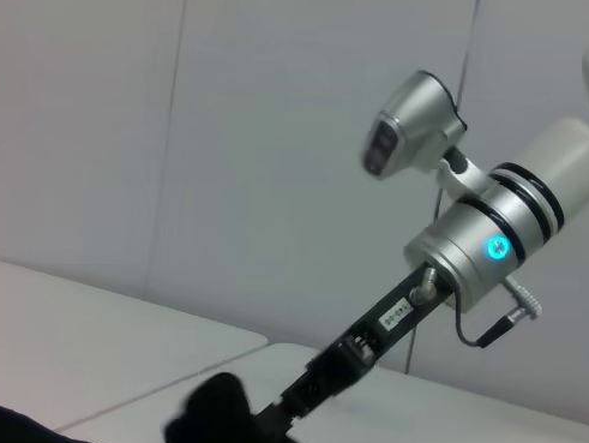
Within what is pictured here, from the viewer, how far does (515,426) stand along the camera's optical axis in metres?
0.733

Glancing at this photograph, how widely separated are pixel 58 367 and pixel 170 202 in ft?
1.146

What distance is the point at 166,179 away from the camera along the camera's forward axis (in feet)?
3.175

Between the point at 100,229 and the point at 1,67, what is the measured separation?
0.271m

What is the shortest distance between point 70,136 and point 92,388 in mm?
482

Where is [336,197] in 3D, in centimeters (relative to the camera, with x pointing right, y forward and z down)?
(5.1, 88.9, -2.9)

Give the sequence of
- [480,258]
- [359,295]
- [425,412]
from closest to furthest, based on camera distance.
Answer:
[480,258] → [425,412] → [359,295]

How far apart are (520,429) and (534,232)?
0.996 feet

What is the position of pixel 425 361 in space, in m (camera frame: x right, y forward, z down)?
(0.154, 0.863, 0.166)

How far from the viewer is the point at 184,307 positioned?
3.195 ft

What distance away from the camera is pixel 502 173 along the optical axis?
521mm

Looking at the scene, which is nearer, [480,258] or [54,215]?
[480,258]

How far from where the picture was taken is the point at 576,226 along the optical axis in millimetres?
793

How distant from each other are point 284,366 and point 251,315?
0.158 meters

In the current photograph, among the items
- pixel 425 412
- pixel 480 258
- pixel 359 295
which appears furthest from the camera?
pixel 359 295

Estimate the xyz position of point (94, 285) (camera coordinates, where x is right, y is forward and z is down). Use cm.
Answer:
(-28.2, 101.8, 9.0)

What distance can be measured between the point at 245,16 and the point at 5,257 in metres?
0.496

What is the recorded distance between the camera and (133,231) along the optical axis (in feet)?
3.250

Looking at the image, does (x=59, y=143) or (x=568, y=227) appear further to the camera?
(x=59, y=143)

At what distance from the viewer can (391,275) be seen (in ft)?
2.863

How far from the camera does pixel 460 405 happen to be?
0.772 meters

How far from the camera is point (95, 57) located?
0.987 metres

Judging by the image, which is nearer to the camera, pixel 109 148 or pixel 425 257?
pixel 425 257
